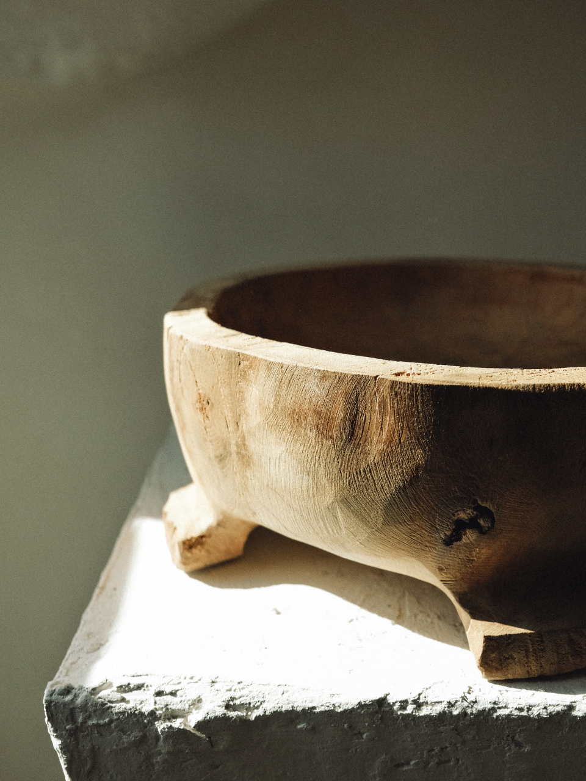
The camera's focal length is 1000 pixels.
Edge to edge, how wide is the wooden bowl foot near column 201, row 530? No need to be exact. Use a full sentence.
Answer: From the image, the width of the wooden bowl foot near column 201, row 530 is estimated at 5 cm.
